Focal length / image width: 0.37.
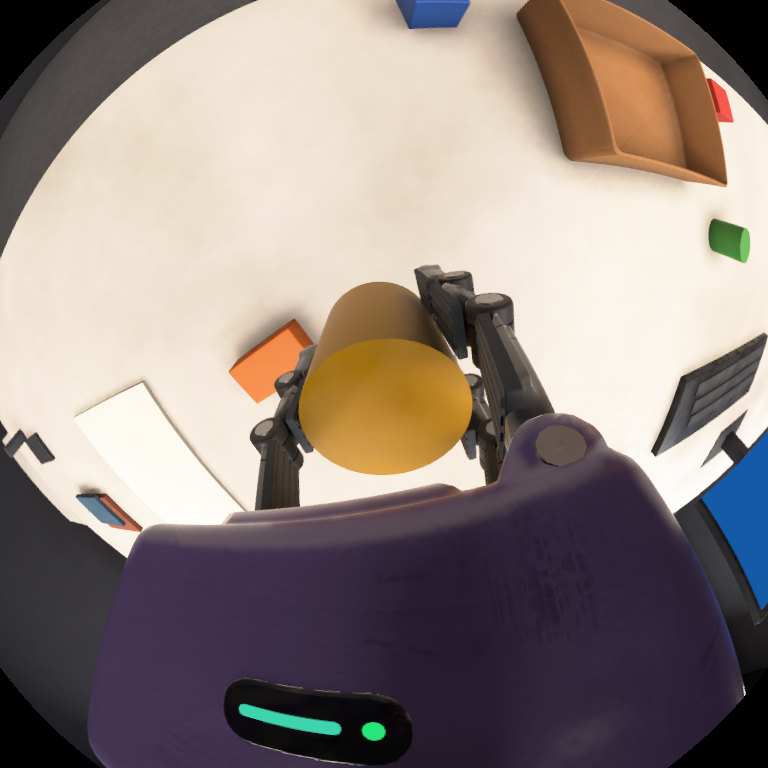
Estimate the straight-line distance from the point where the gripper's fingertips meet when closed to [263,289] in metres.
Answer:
0.185

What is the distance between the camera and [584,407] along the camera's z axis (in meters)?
0.370

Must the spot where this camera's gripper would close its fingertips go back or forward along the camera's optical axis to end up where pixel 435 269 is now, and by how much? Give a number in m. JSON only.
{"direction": "back", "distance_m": 0.019}

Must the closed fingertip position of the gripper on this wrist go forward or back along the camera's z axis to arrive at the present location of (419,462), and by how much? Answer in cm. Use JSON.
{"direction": "back", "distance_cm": 2.5}

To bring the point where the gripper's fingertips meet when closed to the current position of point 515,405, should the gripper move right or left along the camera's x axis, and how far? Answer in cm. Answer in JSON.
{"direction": "right", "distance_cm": 2.8}

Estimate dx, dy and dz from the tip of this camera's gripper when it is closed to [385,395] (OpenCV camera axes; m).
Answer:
(0.004, 0.016, -0.046)

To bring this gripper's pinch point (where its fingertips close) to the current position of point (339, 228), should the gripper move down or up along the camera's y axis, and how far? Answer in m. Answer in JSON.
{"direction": "up", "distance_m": 0.131}

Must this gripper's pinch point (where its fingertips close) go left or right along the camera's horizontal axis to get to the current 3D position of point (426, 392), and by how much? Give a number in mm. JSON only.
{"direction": "right", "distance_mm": 19}

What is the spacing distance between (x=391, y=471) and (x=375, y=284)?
0.318ft

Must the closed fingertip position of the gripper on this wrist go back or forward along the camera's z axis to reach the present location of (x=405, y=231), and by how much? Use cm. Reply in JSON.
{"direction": "forward", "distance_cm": 9.4}

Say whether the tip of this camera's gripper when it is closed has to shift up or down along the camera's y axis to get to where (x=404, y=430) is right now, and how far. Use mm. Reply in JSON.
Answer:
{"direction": "down", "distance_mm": 30}

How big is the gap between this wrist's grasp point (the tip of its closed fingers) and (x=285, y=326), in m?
0.162

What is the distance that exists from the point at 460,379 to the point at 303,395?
56 mm

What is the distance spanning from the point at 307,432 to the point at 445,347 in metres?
0.062

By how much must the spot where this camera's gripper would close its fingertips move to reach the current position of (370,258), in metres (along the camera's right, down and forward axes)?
(-0.009, -0.107, 0.107)

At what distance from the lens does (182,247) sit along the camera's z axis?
0.744 ft

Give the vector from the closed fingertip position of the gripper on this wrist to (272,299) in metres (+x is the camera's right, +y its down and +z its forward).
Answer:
(-0.110, -0.074, 0.123)

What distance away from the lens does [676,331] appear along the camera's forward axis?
0.300 metres

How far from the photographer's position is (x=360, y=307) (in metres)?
0.120

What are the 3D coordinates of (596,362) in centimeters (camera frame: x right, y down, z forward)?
(29.8, -3.0, 32.7)
